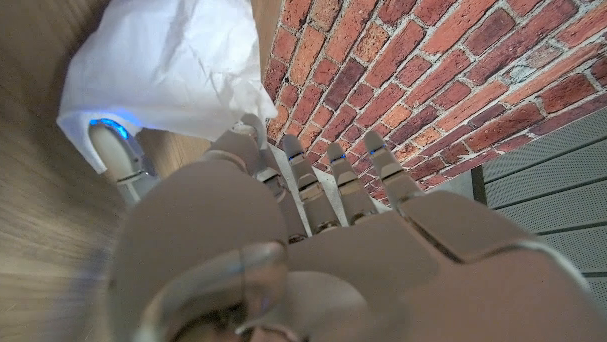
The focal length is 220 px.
1. Compute the depth of the point at (x=76, y=284) in camera coordinates. (in mm)
The distance between the camera and the point at (x=76, y=284) comes out to 221 mm.
2. Is the point at (x=320, y=20) nearer to the camera than the white tissue at (x=170, y=66), or the other way round?
In the comparison between the white tissue at (x=170, y=66) and the point at (x=320, y=20), the closer to the camera is the white tissue at (x=170, y=66).
3. quick q: the point at (x=438, y=154) under 400 mm from the cam? True or false?
False
4. So how far away from us is the point at (x=202, y=269) in this picture (mm)?
Measured from the camera, the point at (x=202, y=269) is 42 mm away.
5. I want to know how far the point at (x=40, y=309) is from the camera. (in mm)
From the lens, the point at (x=40, y=309) is about 188 mm away.
6. Estimate the camera's range to the point at (x=203, y=55). (in mm)
The camera is separated from the point at (x=203, y=55) by 146 mm.
